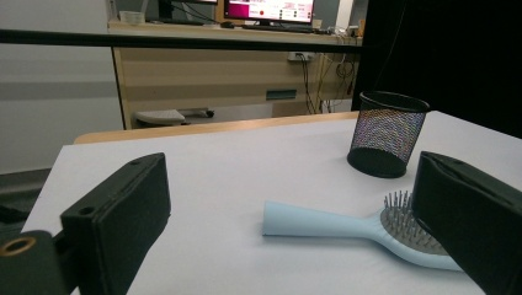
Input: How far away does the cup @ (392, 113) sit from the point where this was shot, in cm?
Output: The camera is 32.2 centimetres from the cup @ (392, 113).
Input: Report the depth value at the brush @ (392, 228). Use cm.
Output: Close to 23.6 centimetres.
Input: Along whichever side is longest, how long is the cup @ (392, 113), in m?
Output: Maybe 0.121 metres.
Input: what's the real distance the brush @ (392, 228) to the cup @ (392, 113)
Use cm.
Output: About 14.8 centimetres, straight-line.
